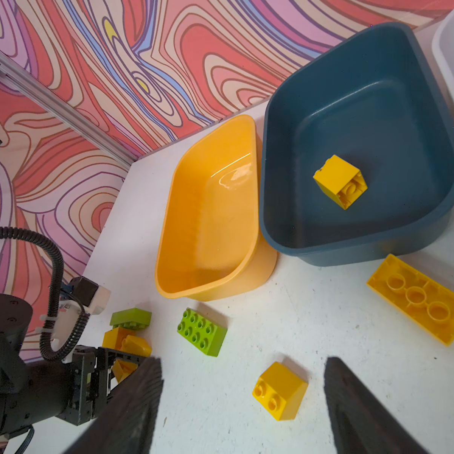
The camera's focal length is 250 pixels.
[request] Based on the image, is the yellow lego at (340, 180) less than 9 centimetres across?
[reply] Yes.
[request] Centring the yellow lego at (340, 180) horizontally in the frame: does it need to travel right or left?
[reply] left
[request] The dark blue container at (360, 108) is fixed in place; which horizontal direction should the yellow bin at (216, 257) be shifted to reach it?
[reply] right
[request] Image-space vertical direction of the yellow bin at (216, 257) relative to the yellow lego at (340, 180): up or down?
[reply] down
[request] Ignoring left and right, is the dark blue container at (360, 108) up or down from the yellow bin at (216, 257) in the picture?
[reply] up
